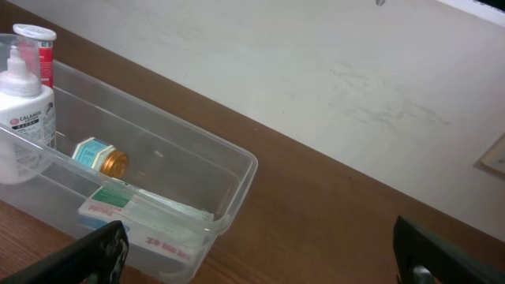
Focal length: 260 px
<question>State whether the box near (190, 170) appears left or right of the gripper.</question>
<answer>Left</answer>
<question>how much further forward from the gripper tips to the white bottle near (27, 97)
I need it in millimeters.</question>
<answer>154 millimetres</answer>
<question>What advance is still needed to bring the fingertips level with the box near (190, 170) in millimeters?</question>
<answer>202 millimetres</answer>
<question>how much do we translate the arm in the plane perpendicular to the gripper's axis to target the white bottle near (27, 97)
I need it in millimeters.</question>
<answer>205 millimetres to the left, 11 millimetres up</answer>
